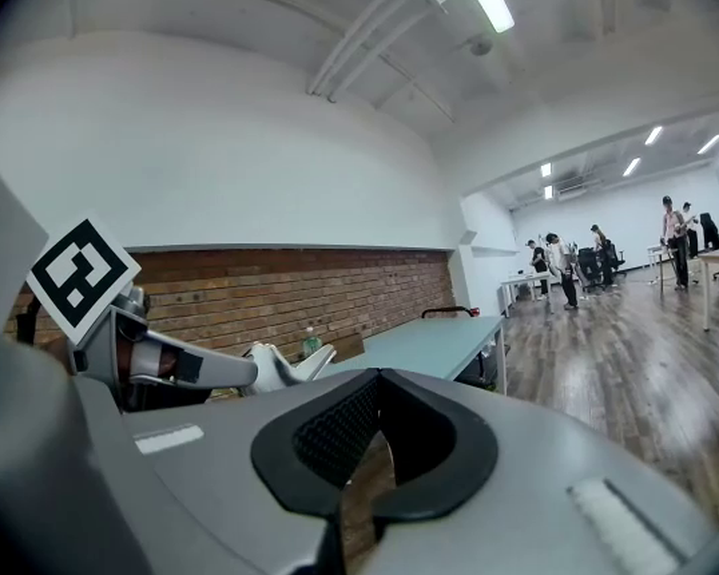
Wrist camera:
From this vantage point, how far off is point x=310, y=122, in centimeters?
120.8
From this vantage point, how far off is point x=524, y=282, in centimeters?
354.5
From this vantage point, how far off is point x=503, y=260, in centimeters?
413.4
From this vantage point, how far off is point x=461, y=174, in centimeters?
215.1
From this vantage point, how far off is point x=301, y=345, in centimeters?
115.0
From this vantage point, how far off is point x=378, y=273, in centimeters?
161.5
